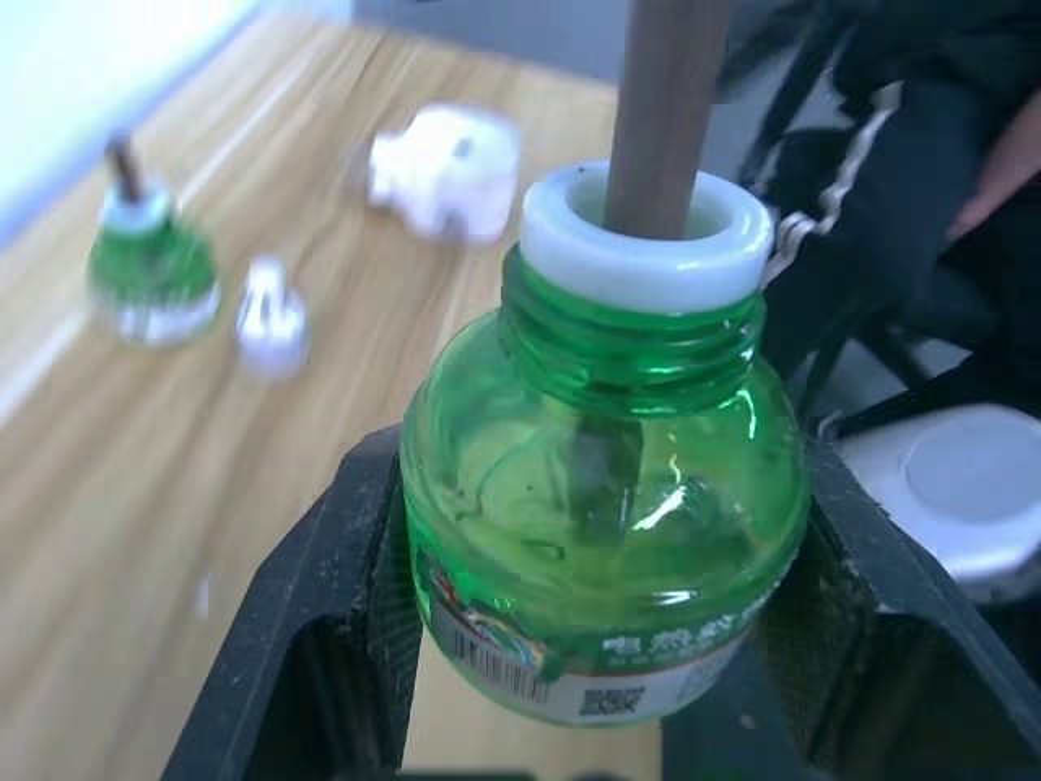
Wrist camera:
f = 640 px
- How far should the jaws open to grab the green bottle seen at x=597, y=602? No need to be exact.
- 4 centimeters
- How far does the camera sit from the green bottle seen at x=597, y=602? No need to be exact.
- 6 centimeters
